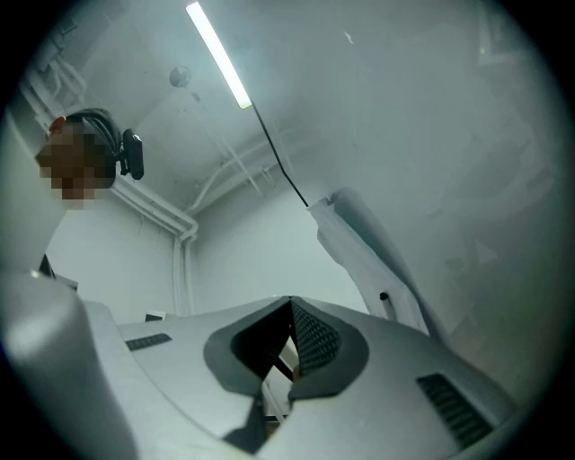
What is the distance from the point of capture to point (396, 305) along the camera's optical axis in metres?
0.118

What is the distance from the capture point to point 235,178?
2.143 metres

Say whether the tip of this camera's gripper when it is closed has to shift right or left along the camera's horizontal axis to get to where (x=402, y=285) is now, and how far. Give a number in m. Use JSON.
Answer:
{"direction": "right", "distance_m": 0.101}

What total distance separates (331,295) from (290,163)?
1.313m

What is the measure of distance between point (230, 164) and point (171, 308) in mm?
2293

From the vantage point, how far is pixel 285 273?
1.495 meters

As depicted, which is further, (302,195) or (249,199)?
(249,199)

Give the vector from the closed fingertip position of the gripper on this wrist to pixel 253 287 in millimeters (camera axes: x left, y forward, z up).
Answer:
(410, 1407, -613)

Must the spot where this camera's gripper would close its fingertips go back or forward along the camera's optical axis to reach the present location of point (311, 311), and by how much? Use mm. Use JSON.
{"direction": "back", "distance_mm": 23}

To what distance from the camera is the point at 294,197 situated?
6.540ft

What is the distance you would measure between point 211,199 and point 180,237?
0.866 metres

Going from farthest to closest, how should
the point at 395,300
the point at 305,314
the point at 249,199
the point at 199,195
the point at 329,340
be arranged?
the point at 249,199 > the point at 199,195 > the point at 395,300 > the point at 305,314 > the point at 329,340

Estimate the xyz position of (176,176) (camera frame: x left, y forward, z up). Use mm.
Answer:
(1926, 1847, 928)

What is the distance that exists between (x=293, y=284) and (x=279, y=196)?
131.7 centimetres

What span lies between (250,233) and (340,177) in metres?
1.885

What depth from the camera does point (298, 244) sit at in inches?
63.83

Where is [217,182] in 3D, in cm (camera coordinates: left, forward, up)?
(127.9, 220.9, 86.1)

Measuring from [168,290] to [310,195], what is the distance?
2017 mm

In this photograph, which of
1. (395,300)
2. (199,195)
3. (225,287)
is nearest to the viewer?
(395,300)

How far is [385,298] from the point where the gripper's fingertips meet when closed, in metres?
0.131

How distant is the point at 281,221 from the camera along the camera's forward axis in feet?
6.071

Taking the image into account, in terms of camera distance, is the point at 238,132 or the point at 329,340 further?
the point at 238,132

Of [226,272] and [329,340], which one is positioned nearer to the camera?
[329,340]

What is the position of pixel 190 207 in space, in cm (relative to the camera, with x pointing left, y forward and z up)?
(151.2, 179.6, 34.7)

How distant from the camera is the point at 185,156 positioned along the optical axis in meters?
1.695

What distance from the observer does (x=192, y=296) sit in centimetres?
151.1

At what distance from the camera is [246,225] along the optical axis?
1992 mm
